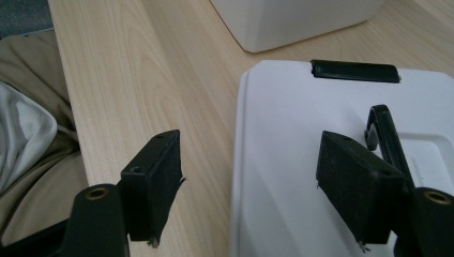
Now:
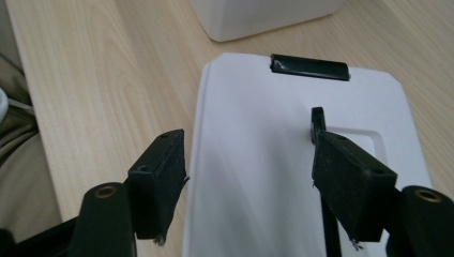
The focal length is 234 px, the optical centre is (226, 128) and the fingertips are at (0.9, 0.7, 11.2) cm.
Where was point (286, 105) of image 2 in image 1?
[332, 110]
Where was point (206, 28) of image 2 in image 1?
[240, 40]
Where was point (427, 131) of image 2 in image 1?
out of view
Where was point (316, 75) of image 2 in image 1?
[362, 78]
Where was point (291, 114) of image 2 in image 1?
[339, 119]
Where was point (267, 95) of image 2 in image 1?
[311, 101]
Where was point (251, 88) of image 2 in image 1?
[293, 94]
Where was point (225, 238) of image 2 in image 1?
out of view
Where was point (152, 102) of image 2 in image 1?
[189, 113]
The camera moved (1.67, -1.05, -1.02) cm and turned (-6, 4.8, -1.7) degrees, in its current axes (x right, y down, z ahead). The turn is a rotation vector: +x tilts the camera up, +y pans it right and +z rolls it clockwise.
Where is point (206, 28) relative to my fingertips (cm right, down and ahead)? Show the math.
Same point in image 1: (240, 40)
Lens distortion: small
Corrected for the turn = (240, 40) rotated by (6, -4.8, 1.7) degrees = (224, 11)
Shift in x = 224 − 206 = 18 px
Pixels from centre = 224 − 226 = -2 px
Depth = (focal length × move right − pixels from centre × move ahead) / shift = (234 × 1.67 − (-2) × (-1.02)) / 18 = (390.78 − 2.04) / 18 = 388.74 / 18 = 21.6 cm
Right of the camera = (x − centre x) × depth / focal length = (206 − 226) × 21.6 / 234 = -1.8 cm
Down from the camera = (y − centre y) × depth / focal length = (28 − 128) × 21.6 / 234 = -9.2 cm
From the fingertips = (right, down, depth) − fingertips = (-1.8, -9.2, 21.6) − (0.9, 0.7, 11.2) = (-2.7, -9.9, 10.4) cm
Between the fingers? no
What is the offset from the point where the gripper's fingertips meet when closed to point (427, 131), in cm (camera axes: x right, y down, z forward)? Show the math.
Same point in image 1: out of view, so can't triangulate
Estimated depth ≈ 22.4 cm
Right of the camera ≈ 19.5 cm
Down from the camera ≈ 0.3 cm
From the fingertips = (right, down, depth) − fingertips = (19.5, 0.3, 22.4) − (0.9, 0.7, 11.2) = (18.6, -0.4, 11.2) cm
Between the fingers? no
